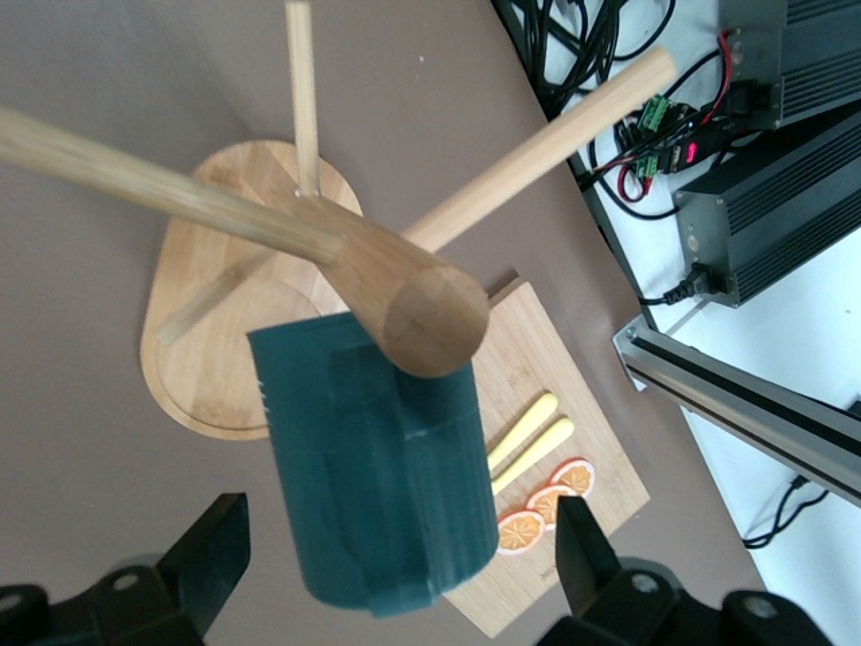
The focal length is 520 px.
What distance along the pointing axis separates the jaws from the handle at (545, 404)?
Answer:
About 12.2 in
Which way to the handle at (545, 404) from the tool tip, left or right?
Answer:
Right
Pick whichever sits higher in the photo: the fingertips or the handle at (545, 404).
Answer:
The handle at (545, 404)
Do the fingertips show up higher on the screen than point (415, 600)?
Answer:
Yes
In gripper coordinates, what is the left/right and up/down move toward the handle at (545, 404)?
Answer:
Right by 4.4 in and down by 1.3 in
